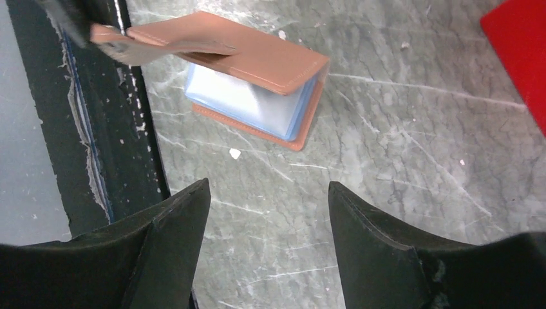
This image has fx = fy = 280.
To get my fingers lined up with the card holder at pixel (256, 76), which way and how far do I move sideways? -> Maybe 0.5 centimetres left.
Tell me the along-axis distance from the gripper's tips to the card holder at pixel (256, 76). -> That'd be 3.7 centimetres.
